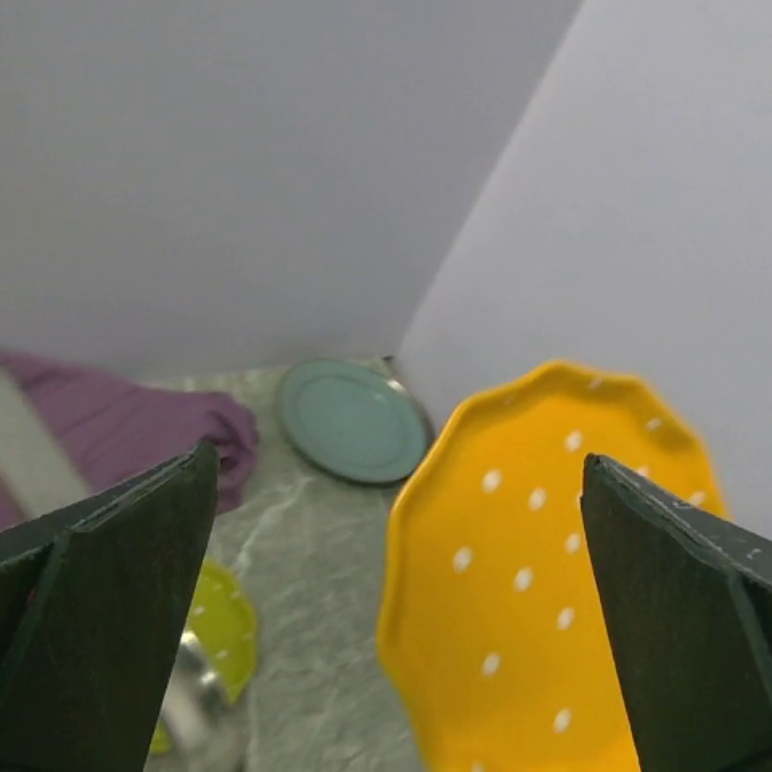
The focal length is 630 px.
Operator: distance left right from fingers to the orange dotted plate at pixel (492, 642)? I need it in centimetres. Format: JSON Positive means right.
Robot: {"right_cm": 3.6}
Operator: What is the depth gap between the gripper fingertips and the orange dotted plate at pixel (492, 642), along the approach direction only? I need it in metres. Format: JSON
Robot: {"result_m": 0.008}
